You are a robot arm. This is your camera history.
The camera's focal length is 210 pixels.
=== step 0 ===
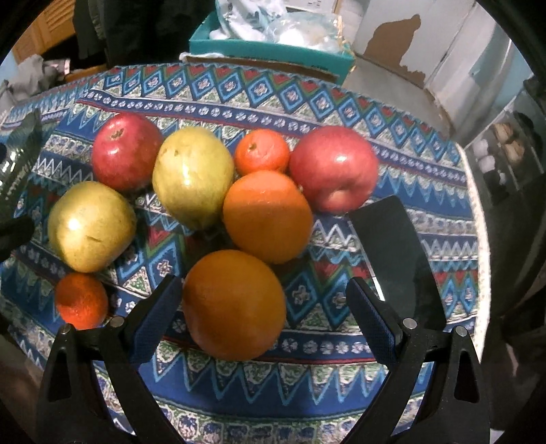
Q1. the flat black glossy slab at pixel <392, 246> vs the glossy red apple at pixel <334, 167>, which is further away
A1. The flat black glossy slab

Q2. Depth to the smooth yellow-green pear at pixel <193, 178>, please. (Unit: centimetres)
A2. About 12.2 cm

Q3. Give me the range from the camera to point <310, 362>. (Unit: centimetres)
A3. About 13.3 cm

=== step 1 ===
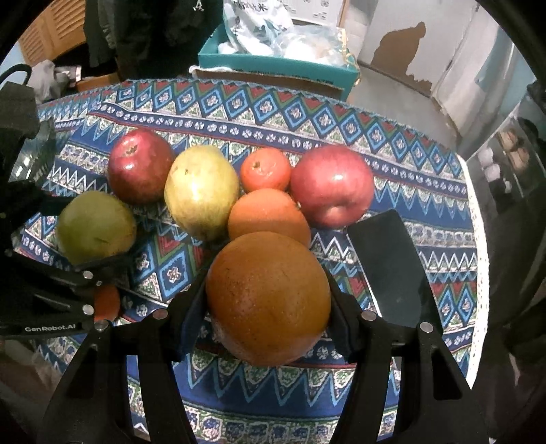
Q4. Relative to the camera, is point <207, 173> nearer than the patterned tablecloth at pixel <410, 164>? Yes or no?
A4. Yes

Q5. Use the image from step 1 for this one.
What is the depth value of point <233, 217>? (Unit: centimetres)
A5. About 14.7 cm

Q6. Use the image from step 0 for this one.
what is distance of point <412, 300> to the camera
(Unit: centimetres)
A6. About 15.2 cm

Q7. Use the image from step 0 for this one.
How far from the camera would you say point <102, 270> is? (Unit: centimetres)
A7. About 13.9 cm

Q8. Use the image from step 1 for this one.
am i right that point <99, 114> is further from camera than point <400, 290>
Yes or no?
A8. Yes

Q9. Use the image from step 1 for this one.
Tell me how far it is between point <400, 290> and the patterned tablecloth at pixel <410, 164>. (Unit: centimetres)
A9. About 16.5 cm

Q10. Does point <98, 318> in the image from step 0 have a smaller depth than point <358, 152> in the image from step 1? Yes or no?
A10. Yes

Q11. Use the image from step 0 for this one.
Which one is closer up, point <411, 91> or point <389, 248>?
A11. Point <389, 248>

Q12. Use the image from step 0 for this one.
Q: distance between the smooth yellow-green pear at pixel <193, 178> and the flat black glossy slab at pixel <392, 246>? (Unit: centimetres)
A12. About 17.7 cm

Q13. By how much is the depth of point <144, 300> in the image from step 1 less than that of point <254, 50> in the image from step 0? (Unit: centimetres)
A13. 16.4 cm

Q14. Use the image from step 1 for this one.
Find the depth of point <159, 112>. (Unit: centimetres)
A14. About 22.6 cm

